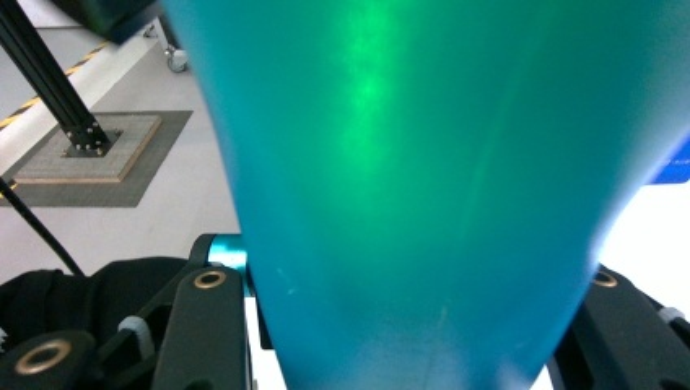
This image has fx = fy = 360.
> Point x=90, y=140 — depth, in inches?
53.9
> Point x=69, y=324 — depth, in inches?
11.5
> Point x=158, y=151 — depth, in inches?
56.0
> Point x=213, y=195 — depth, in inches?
48.6
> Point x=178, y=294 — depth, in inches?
2.8
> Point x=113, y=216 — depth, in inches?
46.3
